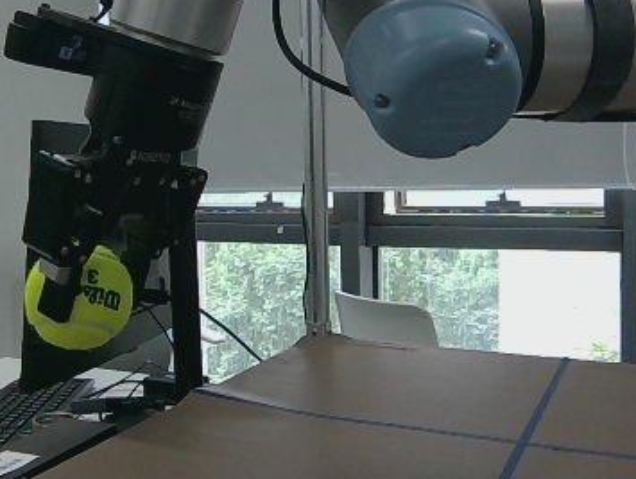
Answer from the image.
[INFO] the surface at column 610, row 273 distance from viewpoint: 266.2cm
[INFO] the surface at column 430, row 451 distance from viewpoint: 86.5cm
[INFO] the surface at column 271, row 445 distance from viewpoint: 87.6cm
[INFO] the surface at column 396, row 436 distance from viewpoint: 90.7cm
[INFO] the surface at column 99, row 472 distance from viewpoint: 79.6cm
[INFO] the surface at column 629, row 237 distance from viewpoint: 249.6cm
